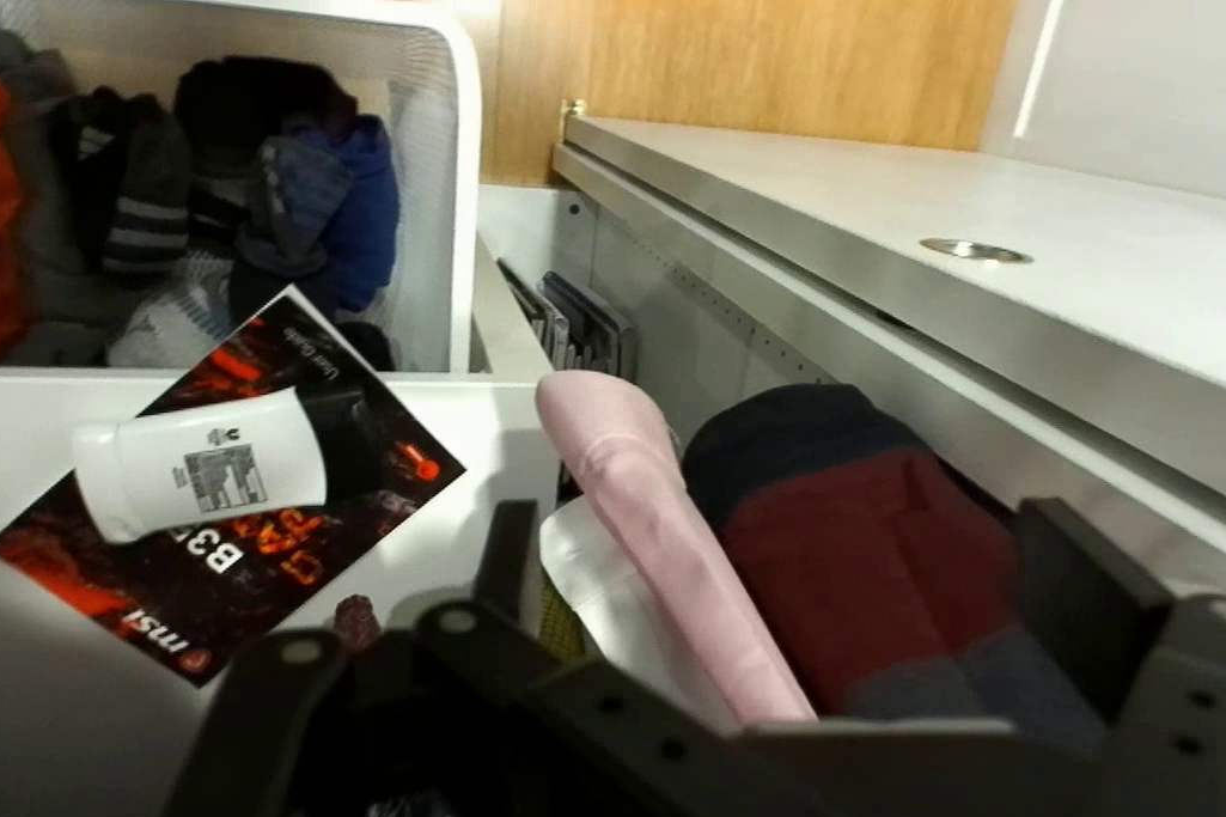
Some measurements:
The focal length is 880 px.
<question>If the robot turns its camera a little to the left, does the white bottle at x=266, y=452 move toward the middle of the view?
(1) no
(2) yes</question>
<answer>2</answer>
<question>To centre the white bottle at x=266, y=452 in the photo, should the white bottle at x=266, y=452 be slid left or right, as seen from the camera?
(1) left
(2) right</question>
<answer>2</answer>
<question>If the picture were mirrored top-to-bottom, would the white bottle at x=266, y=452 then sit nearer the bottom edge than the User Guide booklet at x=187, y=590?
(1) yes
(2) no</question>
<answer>1</answer>
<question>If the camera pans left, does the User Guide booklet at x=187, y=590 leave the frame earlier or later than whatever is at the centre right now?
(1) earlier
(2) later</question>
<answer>2</answer>
